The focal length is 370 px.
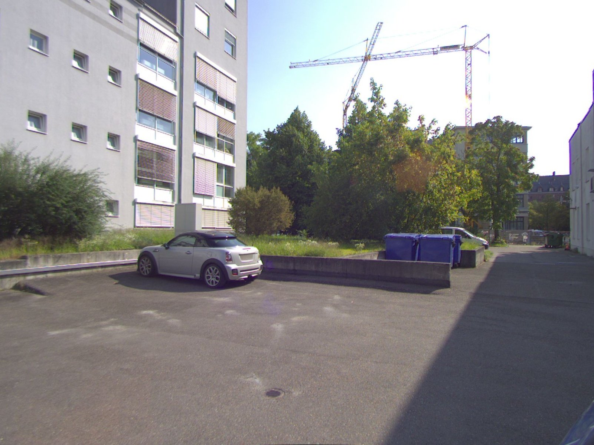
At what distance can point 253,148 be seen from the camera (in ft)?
158

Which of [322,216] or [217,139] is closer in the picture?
[322,216]

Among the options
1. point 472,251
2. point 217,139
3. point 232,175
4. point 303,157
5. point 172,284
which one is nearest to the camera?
point 172,284

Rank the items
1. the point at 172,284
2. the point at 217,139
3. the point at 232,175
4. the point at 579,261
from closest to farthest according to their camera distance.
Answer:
the point at 172,284 < the point at 579,261 < the point at 232,175 < the point at 217,139

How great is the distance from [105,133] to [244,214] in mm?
8032

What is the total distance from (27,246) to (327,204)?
12898 millimetres

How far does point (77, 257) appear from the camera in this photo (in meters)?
10.4

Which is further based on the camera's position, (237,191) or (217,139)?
(217,139)

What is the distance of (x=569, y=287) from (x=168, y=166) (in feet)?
64.6

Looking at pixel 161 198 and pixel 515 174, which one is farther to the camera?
pixel 515 174

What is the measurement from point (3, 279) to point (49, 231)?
225 centimetres

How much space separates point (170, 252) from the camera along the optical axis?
10.1 metres

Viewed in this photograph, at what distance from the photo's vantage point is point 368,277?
9763mm

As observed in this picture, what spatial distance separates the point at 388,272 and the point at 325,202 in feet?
32.0

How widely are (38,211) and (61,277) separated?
1919 millimetres

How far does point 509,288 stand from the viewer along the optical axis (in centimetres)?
902

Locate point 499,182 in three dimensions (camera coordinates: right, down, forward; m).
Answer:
(22.44, -4.24, 39.93)

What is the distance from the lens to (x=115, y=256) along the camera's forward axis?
1150 centimetres

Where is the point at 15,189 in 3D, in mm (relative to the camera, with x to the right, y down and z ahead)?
(-7247, -824, 9758)

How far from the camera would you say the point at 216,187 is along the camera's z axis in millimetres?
24890

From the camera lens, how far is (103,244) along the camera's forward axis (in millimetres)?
11455

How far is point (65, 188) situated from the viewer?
1022cm

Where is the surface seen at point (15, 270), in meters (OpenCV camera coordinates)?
(-6.63, 1.08, 8.93)
